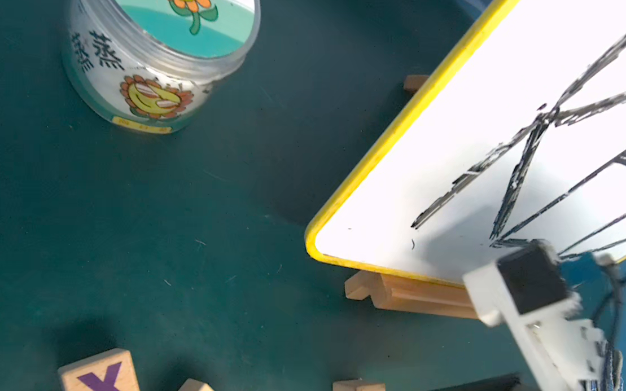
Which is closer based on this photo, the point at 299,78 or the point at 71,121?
the point at 71,121

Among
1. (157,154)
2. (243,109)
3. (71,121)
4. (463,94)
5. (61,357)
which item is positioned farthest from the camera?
(243,109)

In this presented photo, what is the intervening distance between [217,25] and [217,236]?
12.1 cm

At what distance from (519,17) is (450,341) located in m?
0.311

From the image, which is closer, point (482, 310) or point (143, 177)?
point (482, 310)

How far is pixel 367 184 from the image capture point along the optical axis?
198 mm

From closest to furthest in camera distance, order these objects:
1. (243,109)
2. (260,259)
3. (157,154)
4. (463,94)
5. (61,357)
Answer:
(463,94) < (61,357) < (157,154) < (260,259) < (243,109)

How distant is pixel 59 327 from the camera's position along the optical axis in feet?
0.636

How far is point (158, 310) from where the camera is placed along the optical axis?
0.729ft

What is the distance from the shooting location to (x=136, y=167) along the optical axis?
236 mm

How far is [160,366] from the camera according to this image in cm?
21.5

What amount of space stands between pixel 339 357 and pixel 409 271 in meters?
0.085

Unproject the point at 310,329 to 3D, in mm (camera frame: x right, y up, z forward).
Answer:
(-2, -97, 280)

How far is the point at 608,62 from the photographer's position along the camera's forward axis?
0.581 feet

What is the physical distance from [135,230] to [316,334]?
0.479 ft

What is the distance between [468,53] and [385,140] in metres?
0.047

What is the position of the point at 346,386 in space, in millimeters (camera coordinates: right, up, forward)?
(25, -132, 266)

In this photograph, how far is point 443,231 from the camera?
25.1cm

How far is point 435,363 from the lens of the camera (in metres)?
0.355

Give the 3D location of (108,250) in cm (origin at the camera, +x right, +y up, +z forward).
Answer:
(-11.6, -3.0, 21.6)

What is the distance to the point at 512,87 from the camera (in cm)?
17.3

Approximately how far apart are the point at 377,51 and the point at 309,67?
9.8cm

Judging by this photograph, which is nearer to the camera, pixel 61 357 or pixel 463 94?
pixel 463 94
